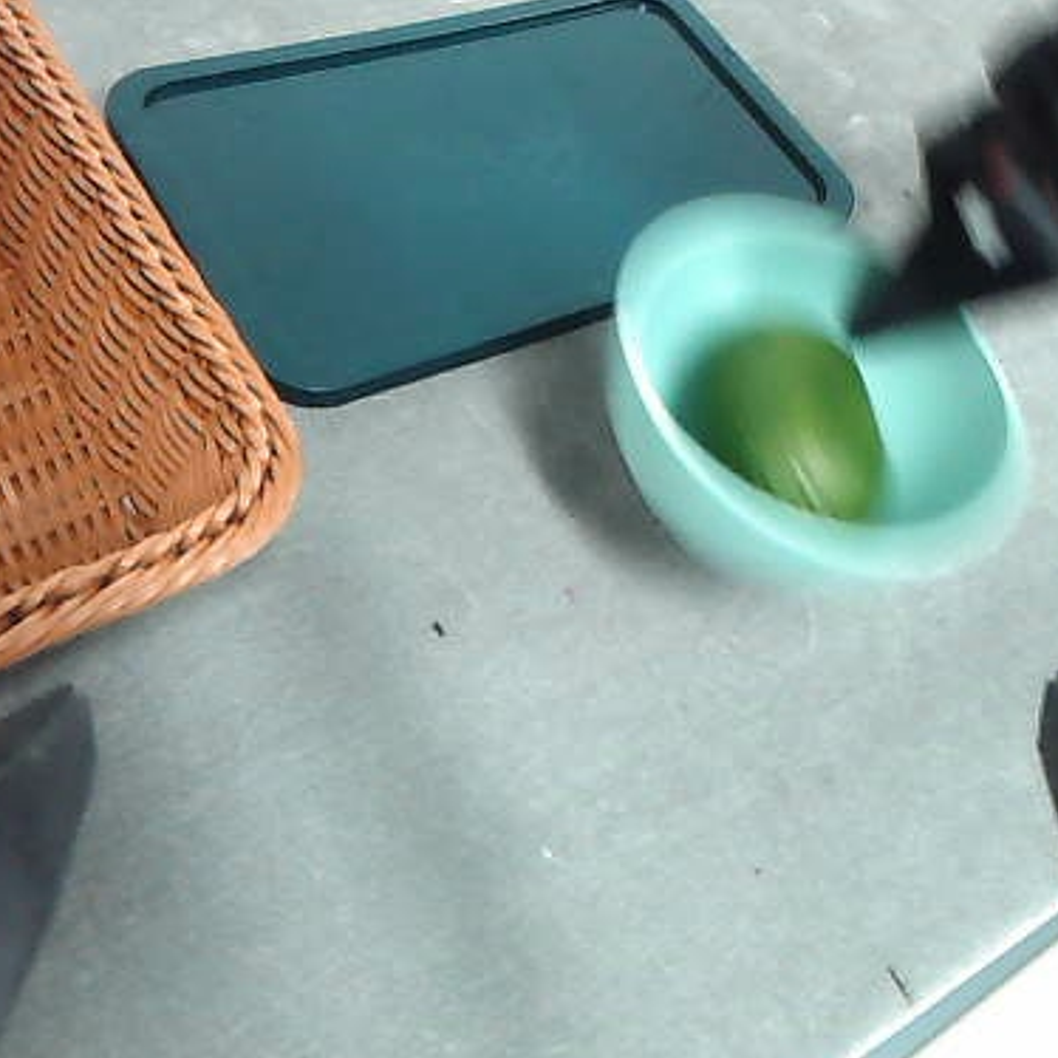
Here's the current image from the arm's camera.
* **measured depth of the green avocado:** 38.8 cm
